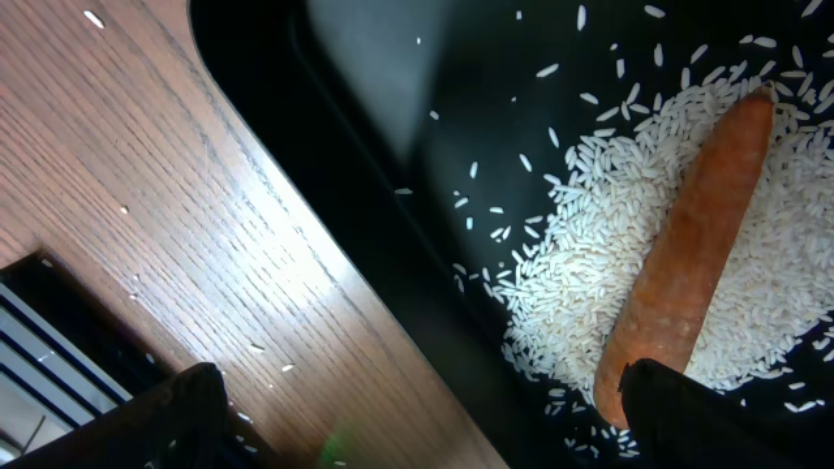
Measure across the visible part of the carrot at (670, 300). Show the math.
Real span ≈ 13.0 cm
Edges: (613, 423), (768, 94)
Span in pixels = √((768 − 613)² + (423 − 94)²) = 364 px
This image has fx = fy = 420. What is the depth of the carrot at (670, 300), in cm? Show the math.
Depth = focal length × real span / span in pixels = 420 × 13.0 / 364 = 15.0 cm
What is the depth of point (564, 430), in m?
0.208
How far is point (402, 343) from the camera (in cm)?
19.8
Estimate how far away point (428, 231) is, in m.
0.168
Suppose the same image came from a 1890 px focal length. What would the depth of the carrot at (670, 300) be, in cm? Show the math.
Depth = focal length × real span / span in pixels = 1890 × 13.0 / 364 = 67.5 cm
